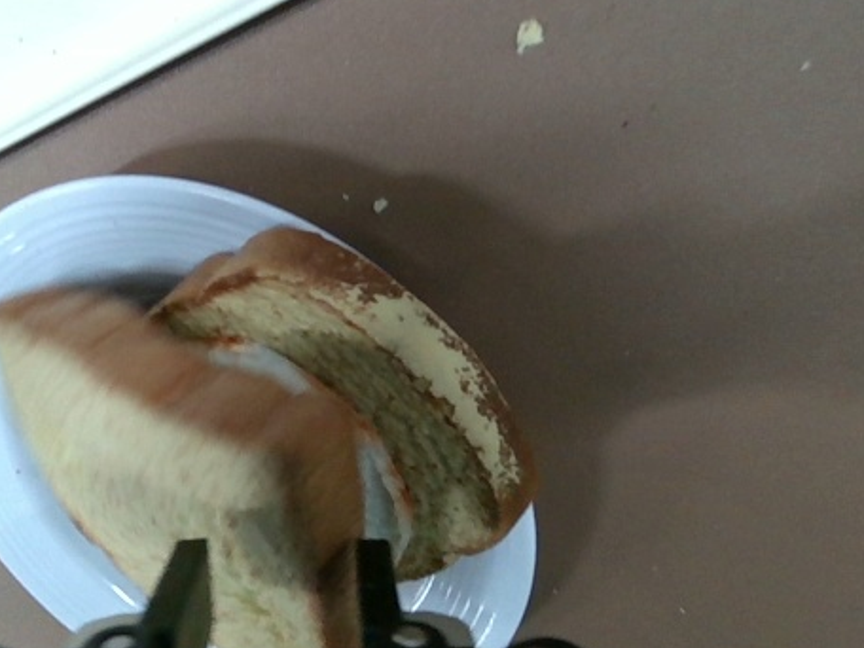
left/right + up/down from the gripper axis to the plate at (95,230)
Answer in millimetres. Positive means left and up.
(54, 77)
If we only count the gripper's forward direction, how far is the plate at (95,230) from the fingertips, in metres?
0.051
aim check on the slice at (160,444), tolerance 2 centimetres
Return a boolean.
false
